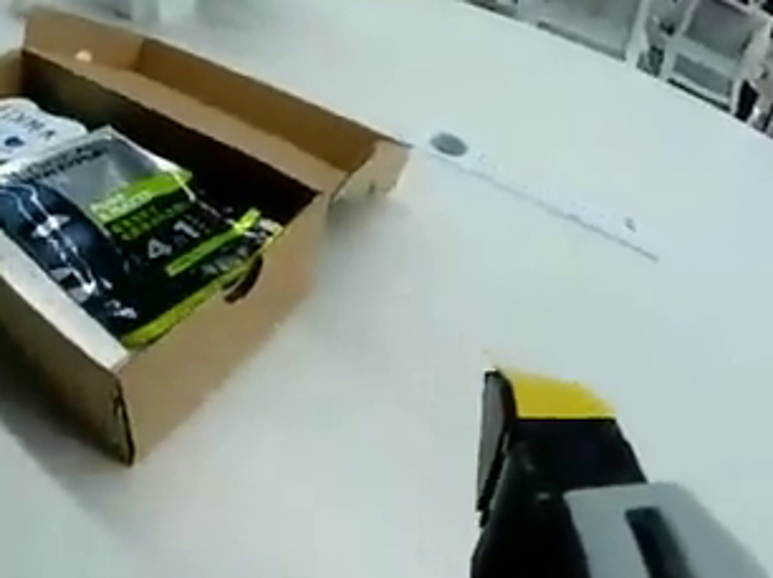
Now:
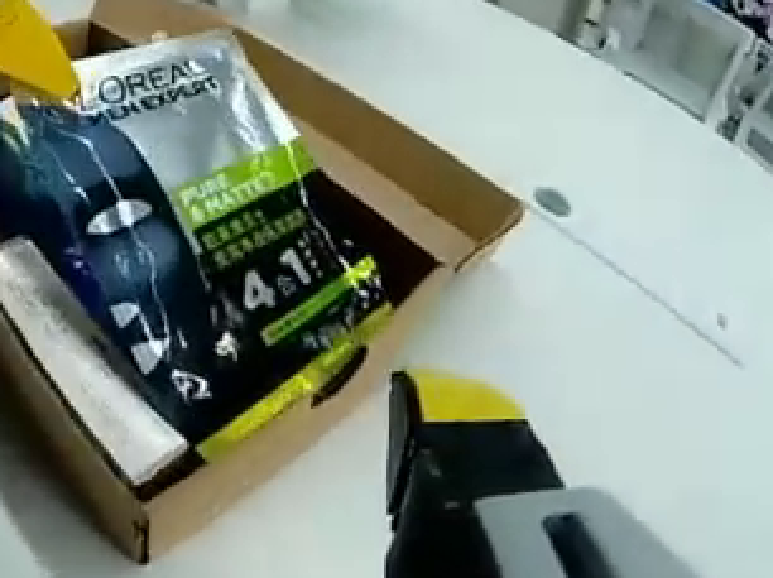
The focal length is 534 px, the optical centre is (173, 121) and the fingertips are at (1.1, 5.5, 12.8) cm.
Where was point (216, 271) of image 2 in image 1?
[124, 243]
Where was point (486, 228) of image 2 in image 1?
[355, 160]
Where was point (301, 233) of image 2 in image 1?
[189, 212]
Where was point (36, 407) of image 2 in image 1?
[22, 333]
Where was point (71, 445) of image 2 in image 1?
[57, 356]
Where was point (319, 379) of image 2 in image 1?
[226, 287]
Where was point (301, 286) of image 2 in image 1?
[193, 239]
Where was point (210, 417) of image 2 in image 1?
[134, 323]
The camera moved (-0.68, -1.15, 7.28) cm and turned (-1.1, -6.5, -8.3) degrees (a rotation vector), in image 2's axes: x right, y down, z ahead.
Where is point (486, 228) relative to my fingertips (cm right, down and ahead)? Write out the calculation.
Same point in image 1: (355, 160)
Lens distortion: too large to triangulate
Depth ~ 30.8 cm
Right of the camera ~ 20.9 cm
Down from the camera ~ 7.2 cm
From the fingertips = (right, down, depth) - fingertips = (20.9, 7.2, 30.8) - (1.1, 5.5, 12.8) = (19.8, 1.7, 18.0) cm
Between the fingers? no
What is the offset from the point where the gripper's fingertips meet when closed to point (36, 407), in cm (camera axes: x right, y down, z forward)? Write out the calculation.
Same point in image 1: (22, 333)
Lens distortion: too large to triangulate
Depth ~ 17.6 cm
Right of the camera ~ -5.2 cm
Down from the camera ~ 10.8 cm
From the fingertips = (right, down, depth) - fingertips = (-5.2, 10.8, 17.6) - (1.1, 5.5, 12.8) = (-6.3, 5.3, 4.8) cm
Between the fingers? no
